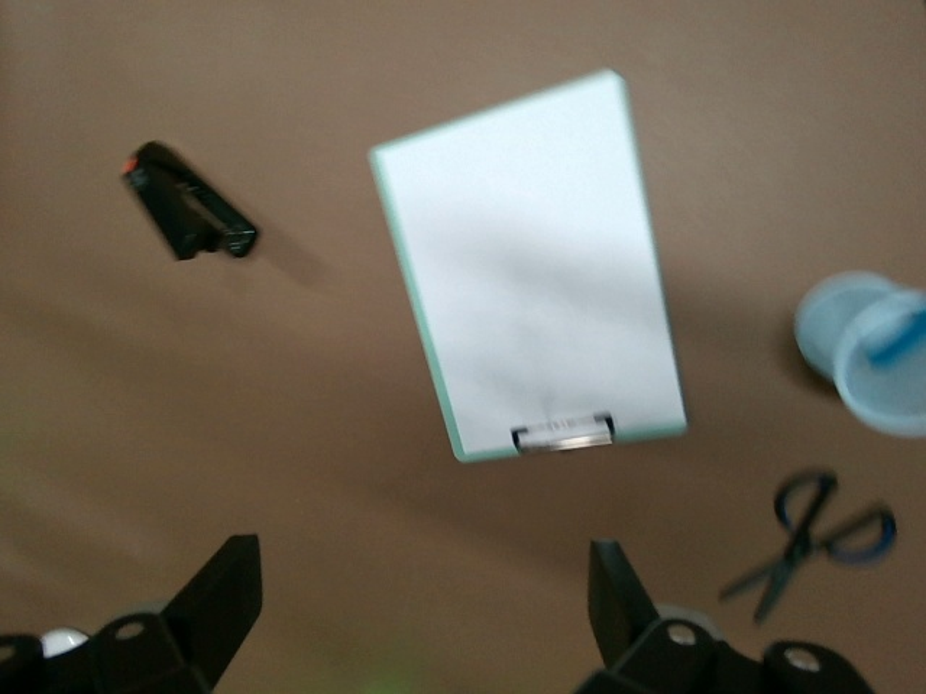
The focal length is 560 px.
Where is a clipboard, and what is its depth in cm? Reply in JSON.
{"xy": [515, 201], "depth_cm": 48.6}
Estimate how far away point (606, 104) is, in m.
0.450
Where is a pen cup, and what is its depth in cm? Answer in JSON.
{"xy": [860, 321], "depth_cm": 36.2}
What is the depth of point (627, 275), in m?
0.477
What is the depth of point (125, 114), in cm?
55.9
